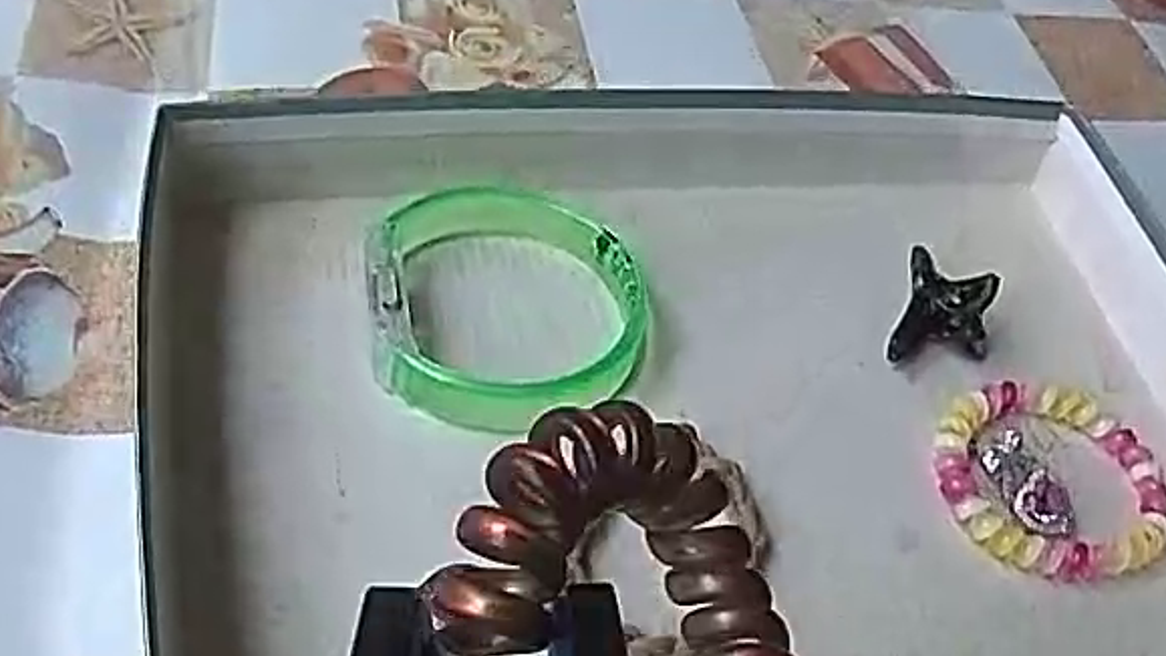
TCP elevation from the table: 0.13 m.
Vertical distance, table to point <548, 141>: 0.02 m.
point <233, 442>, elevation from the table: 0.00 m.
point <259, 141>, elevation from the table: 0.02 m.
